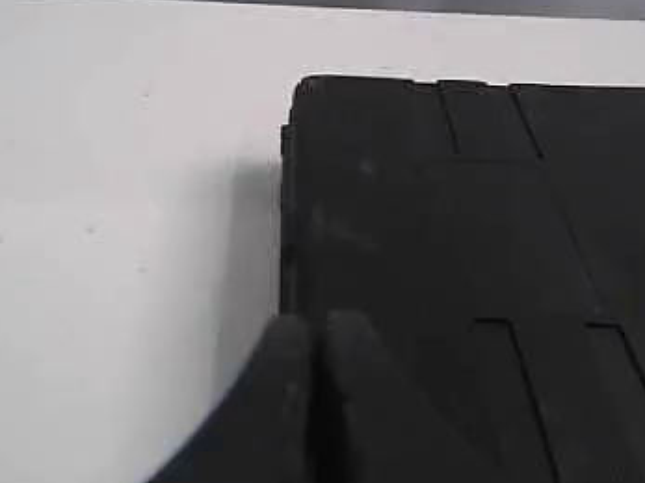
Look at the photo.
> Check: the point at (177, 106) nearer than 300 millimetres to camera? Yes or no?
no
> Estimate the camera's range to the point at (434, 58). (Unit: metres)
0.610 metres from the camera.
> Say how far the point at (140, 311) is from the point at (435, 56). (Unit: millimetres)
Around 306 millimetres, point to point.
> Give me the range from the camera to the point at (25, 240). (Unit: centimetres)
42.9 centimetres or so.
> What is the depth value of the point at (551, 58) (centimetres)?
Somewhere near 61.8 centimetres.
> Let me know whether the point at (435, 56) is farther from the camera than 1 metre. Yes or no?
no
